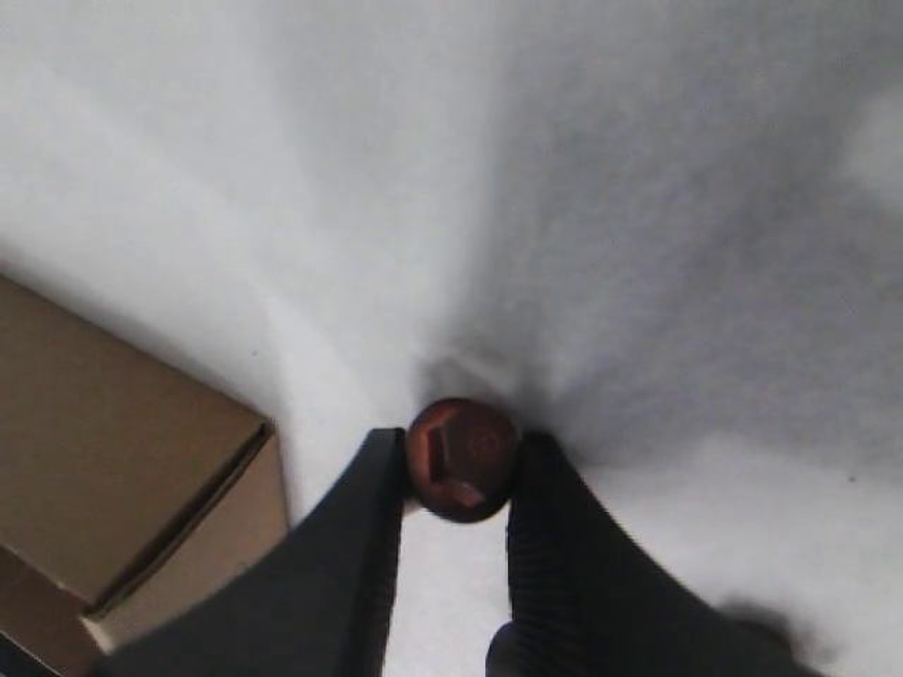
1. What's the length of the vector from the bolt located at x=462, y=457 to the box located at x=129, y=452 in millimetres?
~79 millimetres
2. Not the length, the width: how wide is the bolt in millimetres?
~17 millimetres
3. What depth would a depth sensor at the camera report for the box in millimetres?
~145 millimetres
